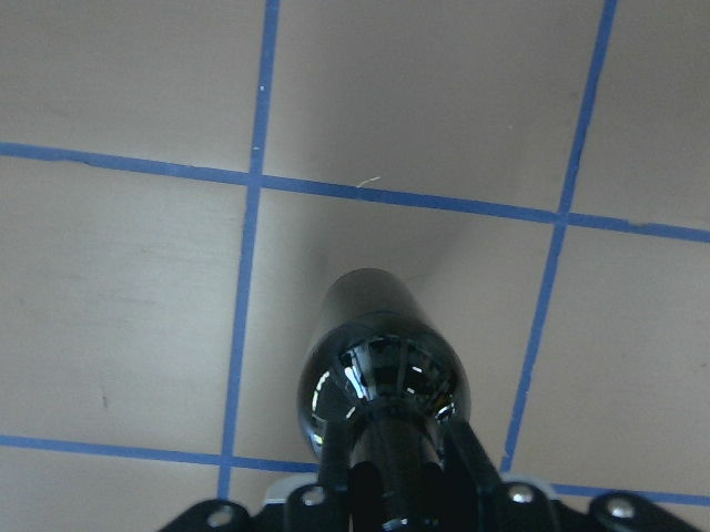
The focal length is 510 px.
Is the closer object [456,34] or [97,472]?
[456,34]

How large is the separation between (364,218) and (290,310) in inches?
3.74

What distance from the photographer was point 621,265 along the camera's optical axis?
41.6cm

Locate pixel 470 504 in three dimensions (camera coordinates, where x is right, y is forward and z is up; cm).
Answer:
(2.7, 12.4, -5.8)

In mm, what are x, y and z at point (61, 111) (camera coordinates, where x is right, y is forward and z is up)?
(-217, 372, 112)

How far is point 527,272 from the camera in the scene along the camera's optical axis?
0.414 metres

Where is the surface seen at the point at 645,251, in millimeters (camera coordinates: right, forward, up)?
(231, 415, 11)

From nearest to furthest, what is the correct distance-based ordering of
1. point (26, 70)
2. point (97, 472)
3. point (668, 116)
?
point (26, 70)
point (668, 116)
point (97, 472)

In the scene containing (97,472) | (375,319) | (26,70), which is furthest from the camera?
(97,472)

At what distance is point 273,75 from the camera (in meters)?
0.374

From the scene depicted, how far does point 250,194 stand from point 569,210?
0.819ft

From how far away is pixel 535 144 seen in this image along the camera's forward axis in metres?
0.393

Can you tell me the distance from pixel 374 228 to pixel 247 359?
14.8 cm

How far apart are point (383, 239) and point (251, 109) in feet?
0.457

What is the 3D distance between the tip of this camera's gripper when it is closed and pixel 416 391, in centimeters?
3.6

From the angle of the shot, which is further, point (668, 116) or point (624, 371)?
point (624, 371)

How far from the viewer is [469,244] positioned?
407mm

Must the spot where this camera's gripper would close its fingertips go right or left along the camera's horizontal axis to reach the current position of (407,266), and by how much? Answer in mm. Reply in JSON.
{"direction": "right", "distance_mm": 26}

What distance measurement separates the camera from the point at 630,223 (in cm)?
40.9

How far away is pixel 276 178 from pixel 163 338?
0.518 ft

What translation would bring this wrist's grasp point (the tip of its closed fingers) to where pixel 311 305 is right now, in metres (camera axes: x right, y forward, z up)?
(-0.051, 0.251, 0.026)

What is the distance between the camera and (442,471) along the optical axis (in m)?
0.148

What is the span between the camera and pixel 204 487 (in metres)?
0.441

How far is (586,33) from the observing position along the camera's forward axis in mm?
377

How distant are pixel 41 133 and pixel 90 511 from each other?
31.7 cm

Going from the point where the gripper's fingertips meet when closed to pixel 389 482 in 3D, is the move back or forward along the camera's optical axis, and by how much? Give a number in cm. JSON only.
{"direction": "back", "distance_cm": 2.3}
